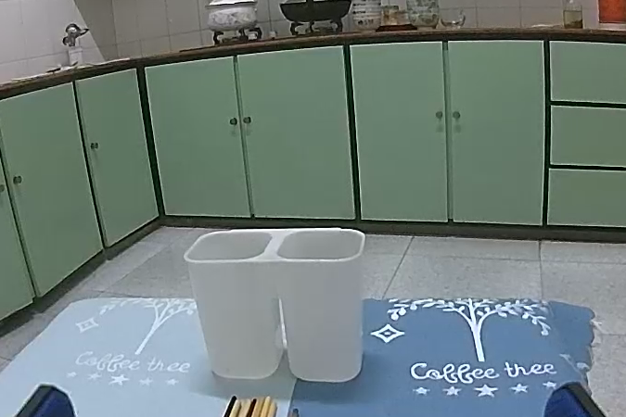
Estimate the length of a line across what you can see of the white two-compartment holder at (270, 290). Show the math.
Real span ≈ 14.0 cm
Opposite edges: (198, 304), (360, 304)
Span in pixels = 360 - 198 = 162 px
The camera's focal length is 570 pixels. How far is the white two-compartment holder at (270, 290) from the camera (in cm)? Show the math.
Distance from the camera = focal length · real span / span in pixels = 570 · 14.0 / 162 = 49.3 cm
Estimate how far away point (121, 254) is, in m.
2.299
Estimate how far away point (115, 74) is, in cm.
220.6
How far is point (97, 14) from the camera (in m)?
2.755
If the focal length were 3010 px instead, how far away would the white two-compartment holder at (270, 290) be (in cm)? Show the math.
Distance from the camera = focal length · real span / span in pixels = 3010 · 14.0 / 162 = 260.1 cm
